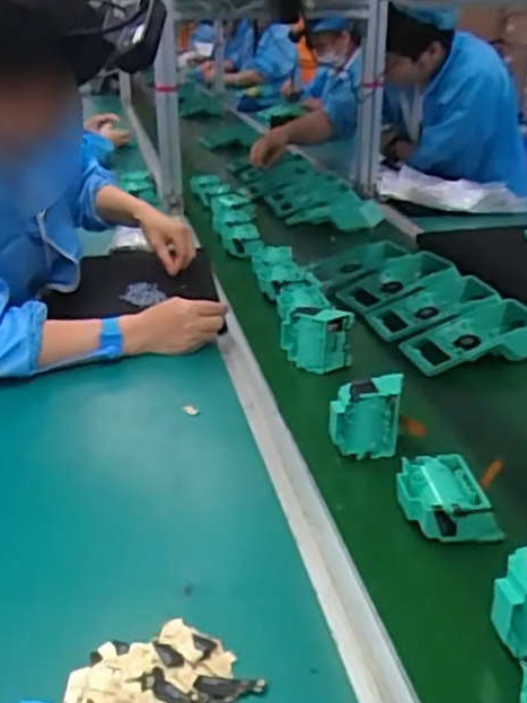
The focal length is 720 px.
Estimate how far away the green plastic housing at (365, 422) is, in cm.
72.6
